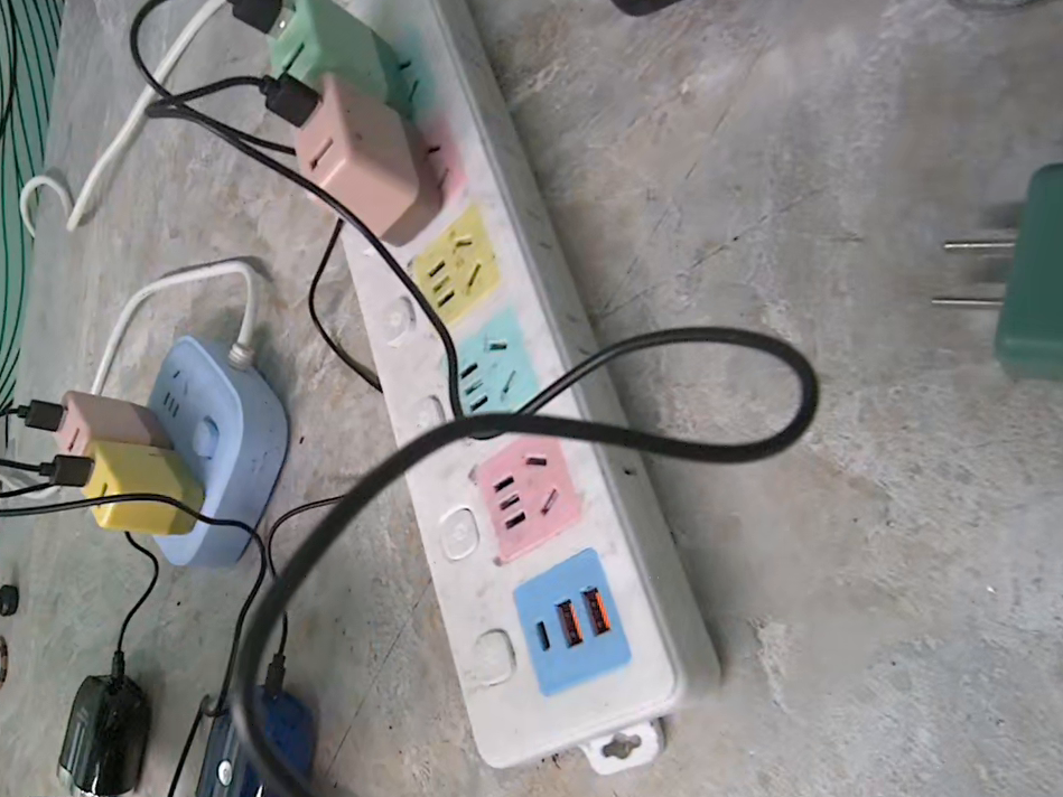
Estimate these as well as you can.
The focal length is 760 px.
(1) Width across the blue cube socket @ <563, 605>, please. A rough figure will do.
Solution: 3 cm
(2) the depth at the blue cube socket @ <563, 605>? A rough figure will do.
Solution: 23 cm
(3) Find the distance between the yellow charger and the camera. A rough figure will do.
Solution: 36 cm
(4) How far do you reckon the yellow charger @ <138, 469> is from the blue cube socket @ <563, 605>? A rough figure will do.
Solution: 22 cm
